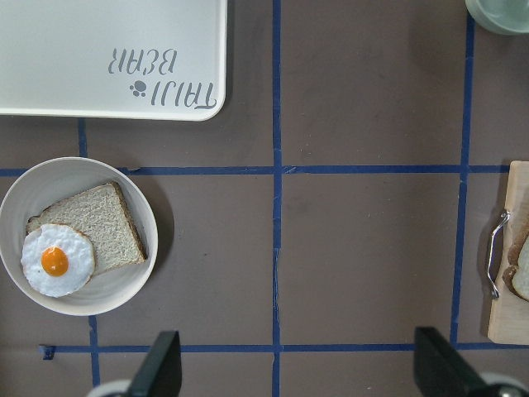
**Question:** Check whether the camera can see a plate. Yes or no?
**Answer:** Yes

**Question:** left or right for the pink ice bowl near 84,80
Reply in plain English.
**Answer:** I'd need a view that shows the pink ice bowl, and this one doesn't.

